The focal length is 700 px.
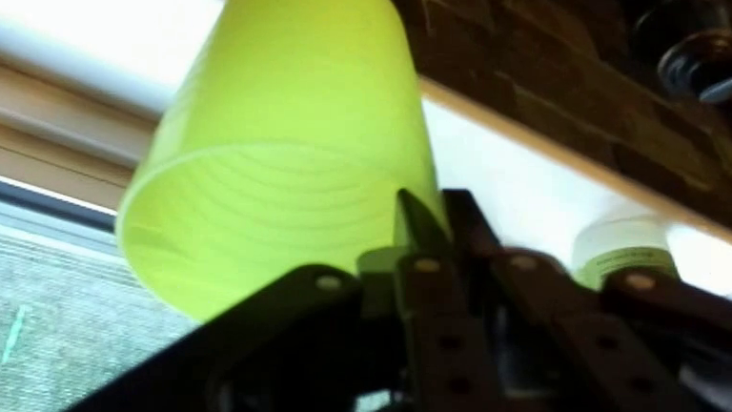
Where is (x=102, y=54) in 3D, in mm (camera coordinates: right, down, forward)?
(-122, -70, 311)

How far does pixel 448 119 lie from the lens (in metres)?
0.370

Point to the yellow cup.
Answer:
(299,72)

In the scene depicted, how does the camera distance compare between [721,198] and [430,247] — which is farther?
[721,198]

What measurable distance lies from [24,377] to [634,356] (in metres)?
0.308

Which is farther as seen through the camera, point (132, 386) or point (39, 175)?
point (39, 175)

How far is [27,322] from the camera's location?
13.31 inches

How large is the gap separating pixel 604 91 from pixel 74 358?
17.36 inches

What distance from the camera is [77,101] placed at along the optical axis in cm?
33.3

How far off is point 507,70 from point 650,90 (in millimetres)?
228

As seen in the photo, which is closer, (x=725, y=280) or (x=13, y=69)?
(x=13, y=69)

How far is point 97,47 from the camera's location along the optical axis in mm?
307

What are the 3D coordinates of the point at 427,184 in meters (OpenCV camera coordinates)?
(0.014, -0.005, 0.165)

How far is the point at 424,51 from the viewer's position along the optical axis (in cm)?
42.4

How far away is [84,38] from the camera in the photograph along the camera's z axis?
0.303 m

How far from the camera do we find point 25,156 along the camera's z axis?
0.324 metres

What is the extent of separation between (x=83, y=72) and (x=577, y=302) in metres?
0.274

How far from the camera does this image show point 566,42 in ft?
1.907
